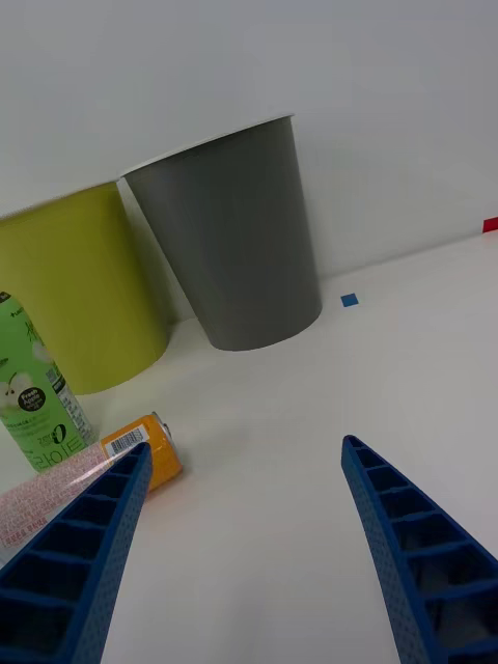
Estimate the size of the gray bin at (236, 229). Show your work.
Physical size ~ 22.6 cm
Edge pixels: (205, 142), (274, 342)
Apparent size = sqrt((274 - 205)**2 + (342 - 142)**2) = 212 px
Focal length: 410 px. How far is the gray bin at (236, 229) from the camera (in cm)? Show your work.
Depth = focal length * physical size / apparent size = 410 * 22.6 / 212 = 43.7 cm
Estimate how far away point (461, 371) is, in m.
0.329
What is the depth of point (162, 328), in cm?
57.6
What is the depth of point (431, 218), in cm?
58.4
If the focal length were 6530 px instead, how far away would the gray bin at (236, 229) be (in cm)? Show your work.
Depth = focal length * physical size / apparent size = 6530 * 22.6 / 212 = 696.1 cm
